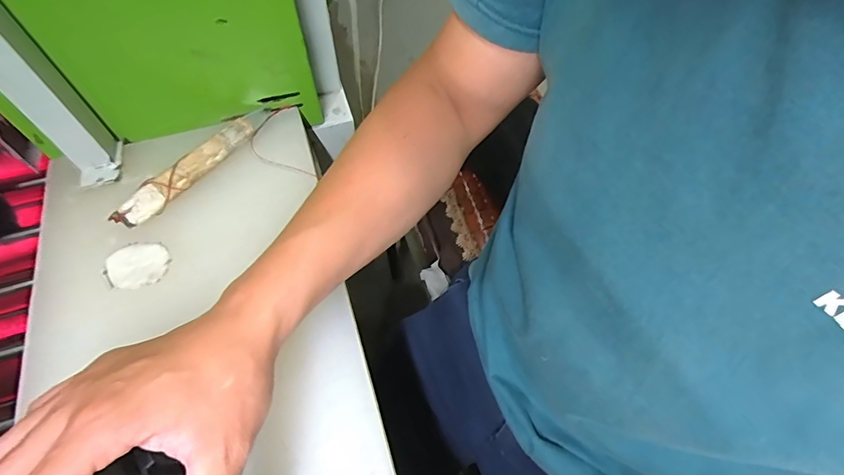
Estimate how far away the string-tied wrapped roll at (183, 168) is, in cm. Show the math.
Edge pixels: (120, 223), (247, 119)
True size ≈ 15.1 cm
Size in pixels = √((247 - 120)² + (223 - 119)²) = 164 px
Focal length ≈ 440 px
Depth = focal length · true size / size in pixels = 440 · 15.1 / 164 = 40.5 cm
